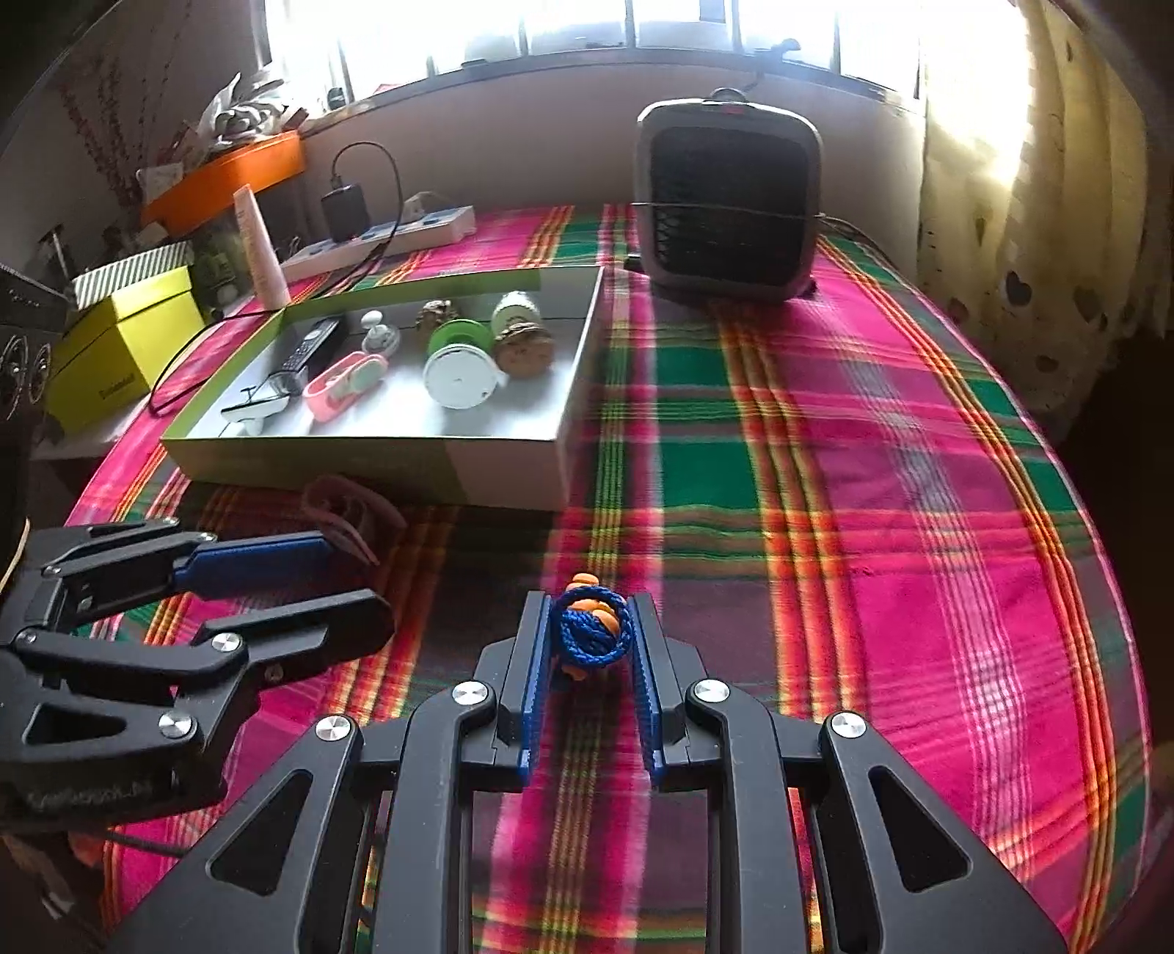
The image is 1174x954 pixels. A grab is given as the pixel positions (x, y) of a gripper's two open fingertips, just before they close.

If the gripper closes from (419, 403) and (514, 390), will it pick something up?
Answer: Yes

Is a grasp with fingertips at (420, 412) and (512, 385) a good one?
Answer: Yes

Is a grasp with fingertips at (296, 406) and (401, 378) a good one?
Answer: No

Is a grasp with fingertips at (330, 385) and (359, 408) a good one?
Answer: Yes

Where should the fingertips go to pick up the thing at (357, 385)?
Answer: [[298, 431], [390, 357]]

